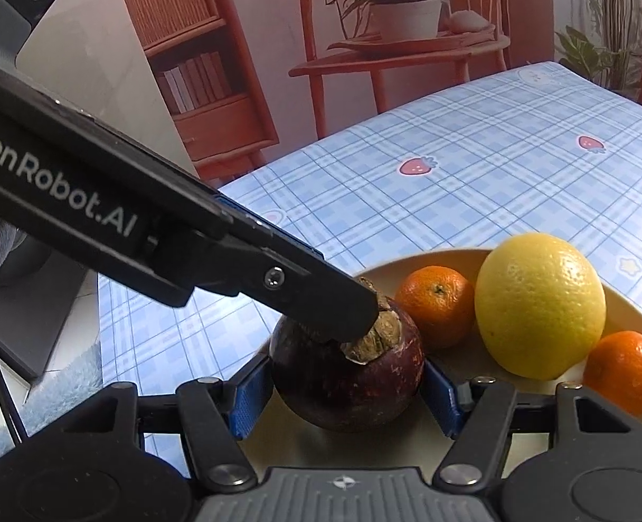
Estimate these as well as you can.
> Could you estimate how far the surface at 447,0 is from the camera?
About 62.1 centimeters.
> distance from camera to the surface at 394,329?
About 12.3 centimeters.
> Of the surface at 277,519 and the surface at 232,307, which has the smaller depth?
The surface at 277,519.
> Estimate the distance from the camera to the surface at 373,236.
About 24.9 centimeters.
